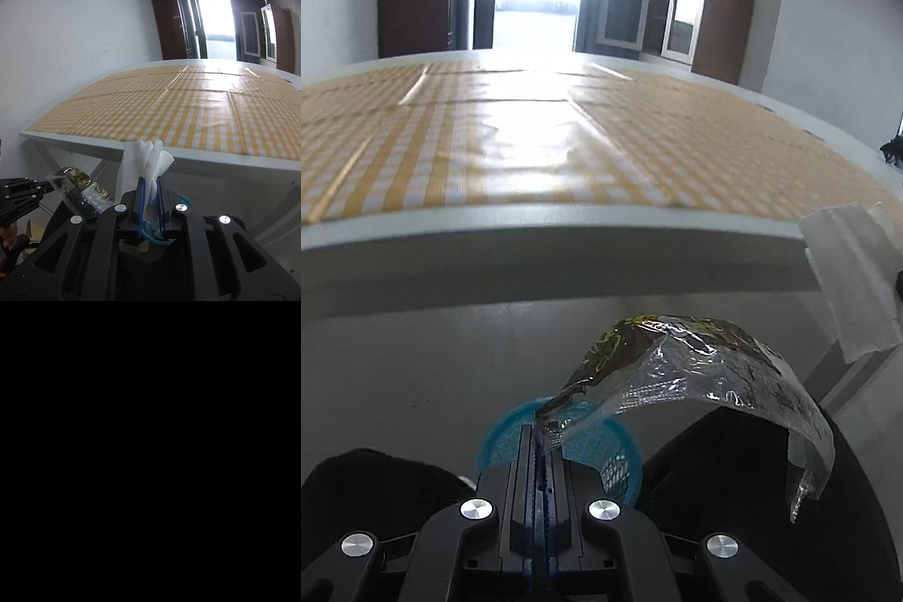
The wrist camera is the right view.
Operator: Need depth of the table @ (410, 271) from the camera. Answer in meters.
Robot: 0.15 meters.
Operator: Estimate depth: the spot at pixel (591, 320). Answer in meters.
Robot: 1.22 meters.
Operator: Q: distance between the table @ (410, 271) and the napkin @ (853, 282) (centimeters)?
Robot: 22 centimeters.
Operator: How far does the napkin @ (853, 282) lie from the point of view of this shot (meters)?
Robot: 0.17 meters.
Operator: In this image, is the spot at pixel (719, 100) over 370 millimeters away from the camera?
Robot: Yes.
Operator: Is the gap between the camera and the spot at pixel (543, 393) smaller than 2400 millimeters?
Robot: Yes.
